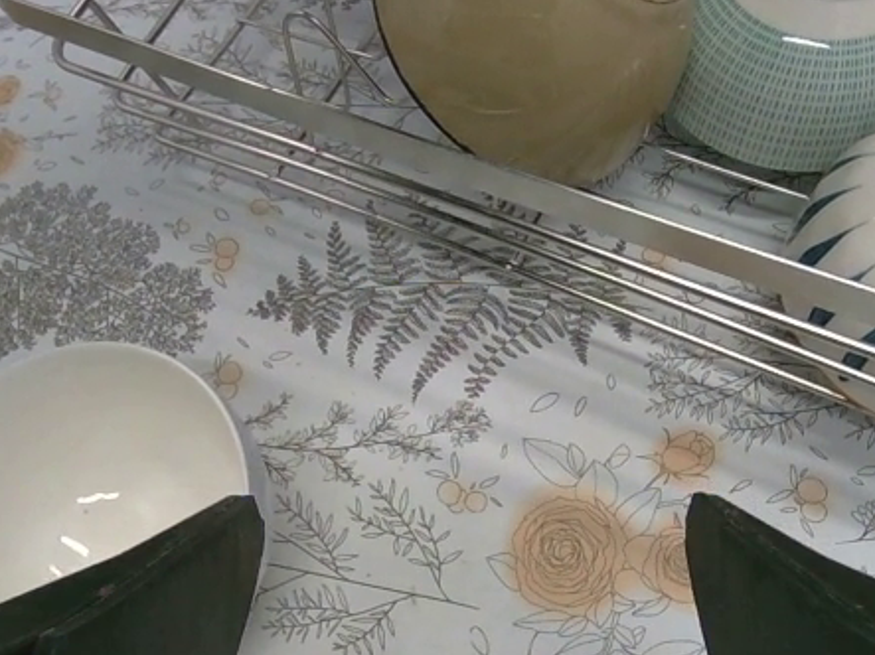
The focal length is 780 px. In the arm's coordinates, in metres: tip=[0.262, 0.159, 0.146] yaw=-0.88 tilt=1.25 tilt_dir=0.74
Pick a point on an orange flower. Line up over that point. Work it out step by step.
Orange flower: at (567, 543)
Spot straight below the gripper: (525, 608)
Gap right in the image ≈ 0.016 m
Gap up in the image ≈ 0.023 m
Image right, in the arm's axes = (cos(yaw), sin(yaw)) = (cos(-0.88), sin(-0.88)) = (0.637, -0.771)
Image up, in the arm's axes = (-sin(yaw), cos(yaw)) = (0.771, 0.637)
Move = gap right × image right + gap up × image up = 0.016 × (0.637, -0.771) + 0.023 × (0.771, 0.637) = (0.028, 0.002) m
New position = tip + move = (0.262, 0.159) + (0.028, 0.002) = (0.290, 0.161) m
Distance to move = √(0.028² + 0.002²) = 0.028 m
Already lined up (within 0.02 m)? 0.028 ≥ 0.02, so no
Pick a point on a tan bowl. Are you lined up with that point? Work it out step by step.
Tan bowl: at (538, 42)
Spot straight below the gripper: (525, 608)
Gap right in the image ≈ 0.015 m
Gap up in the image ≈ 0.139 m
Image right, in the arm's axes = (cos(yaw), sin(yaw)) = (cos(-0.88), sin(-0.88)) = (0.637, -0.771)
Image up, in the arm's axes = (-sin(yaw), cos(yaw)) = (0.771, 0.637)
Move = gap right × image right + gap up × image up = 0.015 × (0.637, -0.771) + 0.139 × (0.771, 0.637) = (0.117, 0.077) m
New position = tip + move = (0.262, 0.159) + (0.117, 0.077) = (0.379, 0.236) m
Distance to move = √(0.117² + 0.077²) = 0.140 m
Lined up (within 0.02 m)? 0.140 ≥ 0.02, so no
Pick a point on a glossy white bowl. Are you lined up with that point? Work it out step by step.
Glossy white bowl: at (89, 446)
Spot straight below the gripper: (525, 608)
Gap right in the image ≈ -0.158 m
Gap up in the image ≈ 0.057 m
Image right, in the arm's axes = (cos(yaw), sin(yaw)) = (cos(-0.88), sin(-0.88)) = (0.637, -0.771)
Image up, in the arm's axes = (-sin(yaw), cos(yaw)) = (0.771, 0.637)
Move = gap right × image right + gap up × image up = -0.158 × (0.637, -0.771) + 0.057 × (0.771, 0.637) = (-0.057, 0.158) m
New position = tip + move = (0.262, 0.159) + (-0.057, 0.158) = (0.205, 0.317) m
Distance to move = √((-0.057)² + 0.158²) = 0.168 m
Lined up (within 0.02 m)? 0.168 ≥ 0.02, so no
